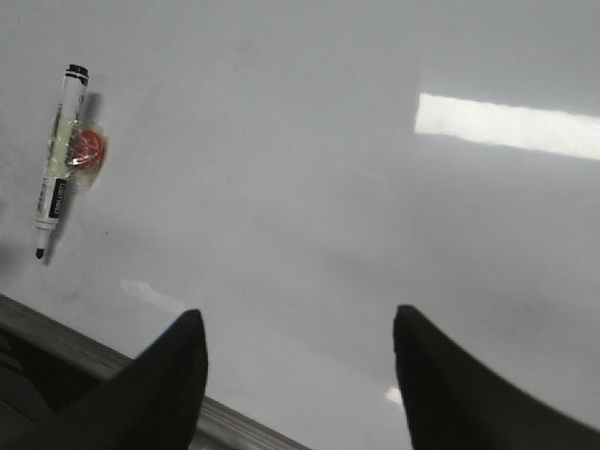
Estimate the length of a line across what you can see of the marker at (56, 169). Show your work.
Actual span ≈ 14.3 cm
Endpoints: (39, 258), (77, 66)
Span in the image = sqrt((77 - 39)^2 + (258 - 66)^2) = 196 px
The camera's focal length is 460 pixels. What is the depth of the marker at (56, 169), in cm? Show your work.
Depth = focal length * actual span / span in the image = 460 * 14.3 / 196 = 33.6 cm
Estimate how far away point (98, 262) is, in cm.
33.2
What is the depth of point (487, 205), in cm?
26.5
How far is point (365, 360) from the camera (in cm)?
26.7
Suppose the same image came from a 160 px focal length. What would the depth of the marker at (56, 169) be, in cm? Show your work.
Depth = focal length * actual span / span in the image = 160 * 14.3 / 196 = 11.7 cm
